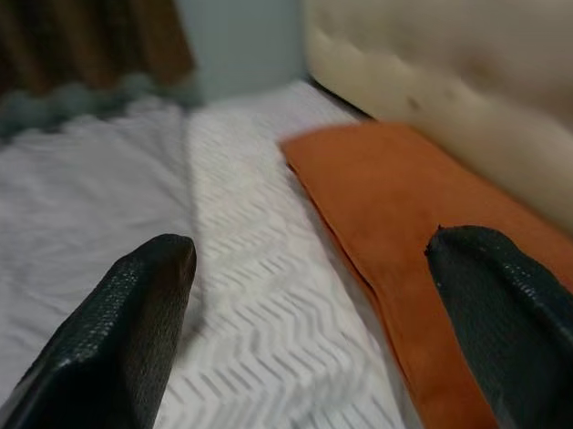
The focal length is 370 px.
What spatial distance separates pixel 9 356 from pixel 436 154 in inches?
22.73

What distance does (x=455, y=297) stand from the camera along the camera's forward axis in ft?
0.285

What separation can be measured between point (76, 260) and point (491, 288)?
0.567m

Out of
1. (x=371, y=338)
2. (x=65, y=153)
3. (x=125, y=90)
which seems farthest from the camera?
(x=125, y=90)

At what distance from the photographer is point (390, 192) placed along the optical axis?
0.437 metres

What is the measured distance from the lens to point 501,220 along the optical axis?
1.278 feet

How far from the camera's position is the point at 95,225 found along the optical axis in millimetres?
584

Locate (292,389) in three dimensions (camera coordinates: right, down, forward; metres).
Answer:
(0.006, 0.170, 0.356)

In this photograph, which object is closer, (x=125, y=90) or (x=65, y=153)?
(x=65, y=153)

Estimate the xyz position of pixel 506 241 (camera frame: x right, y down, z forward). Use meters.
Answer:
(0.048, 0.006, 0.079)

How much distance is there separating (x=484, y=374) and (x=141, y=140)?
83.3 cm

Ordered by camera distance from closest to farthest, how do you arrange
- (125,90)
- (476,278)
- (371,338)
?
(476,278)
(371,338)
(125,90)

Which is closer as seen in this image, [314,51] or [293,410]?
[293,410]

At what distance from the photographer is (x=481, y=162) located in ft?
1.678

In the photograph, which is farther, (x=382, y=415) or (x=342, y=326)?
(x=342, y=326)

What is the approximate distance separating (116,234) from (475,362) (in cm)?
56.5

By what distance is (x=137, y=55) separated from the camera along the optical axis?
87.8 centimetres

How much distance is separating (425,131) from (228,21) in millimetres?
599

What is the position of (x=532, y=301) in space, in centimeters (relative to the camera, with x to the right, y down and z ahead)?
(4.2, 1.5, 6.3)

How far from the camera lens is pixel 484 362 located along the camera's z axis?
76mm

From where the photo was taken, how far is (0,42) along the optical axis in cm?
77.3

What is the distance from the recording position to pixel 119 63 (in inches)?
34.41

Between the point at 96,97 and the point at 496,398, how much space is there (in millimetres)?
1042
